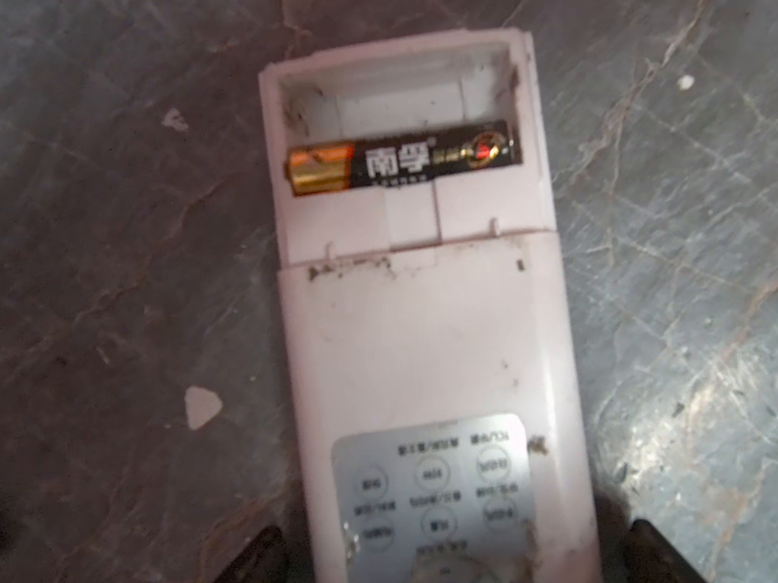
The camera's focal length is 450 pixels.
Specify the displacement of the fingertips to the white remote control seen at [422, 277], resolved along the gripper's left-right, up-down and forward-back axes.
left: 0.5 cm, up: 5.4 cm, forward: 1.4 cm
